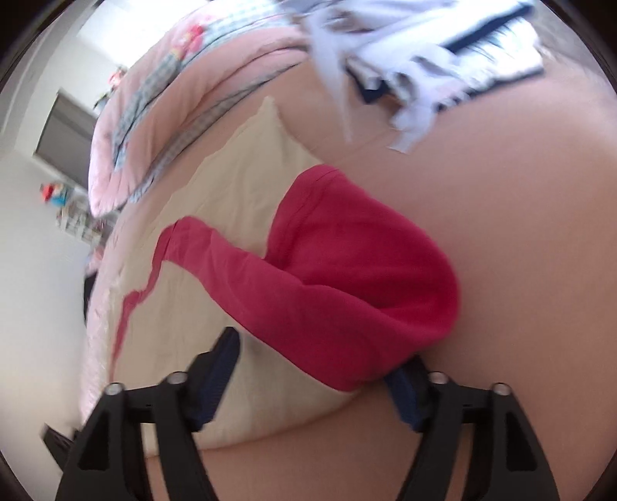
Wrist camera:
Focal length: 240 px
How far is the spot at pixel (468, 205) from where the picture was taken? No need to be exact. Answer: Approx. 11 centimetres.
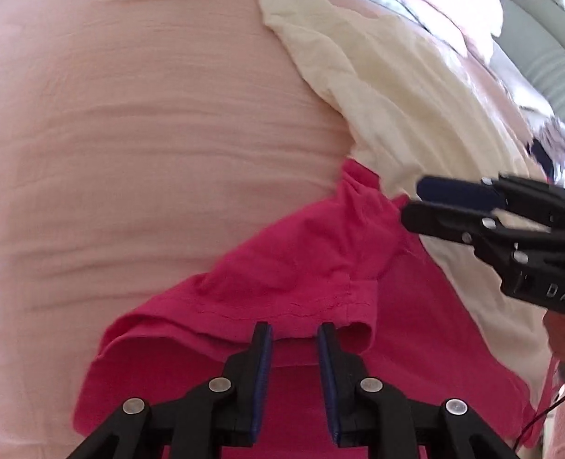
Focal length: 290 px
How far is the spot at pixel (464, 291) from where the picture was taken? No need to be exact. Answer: Approx. 17 centimetres.
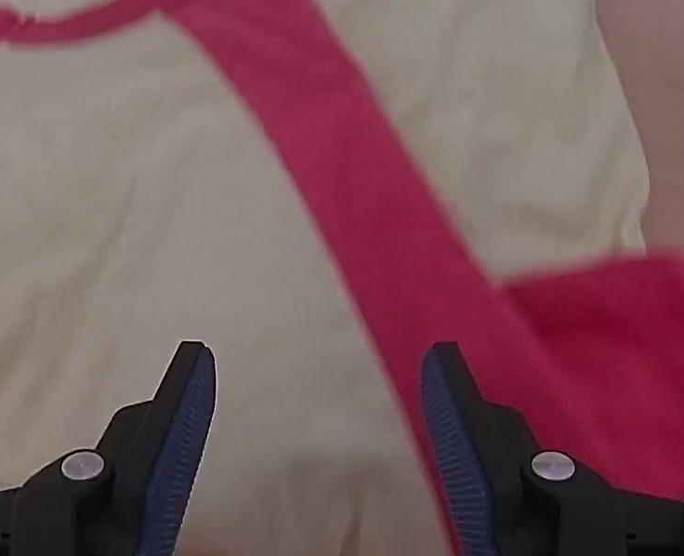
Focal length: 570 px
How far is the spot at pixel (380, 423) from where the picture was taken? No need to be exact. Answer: Approx. 16 centimetres.
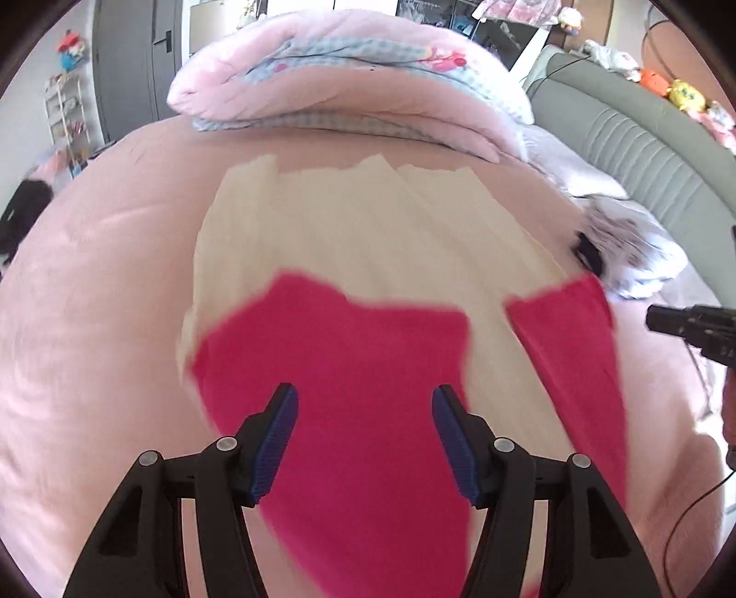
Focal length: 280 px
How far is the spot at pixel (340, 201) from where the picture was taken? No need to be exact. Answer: Approx. 40 centimetres.
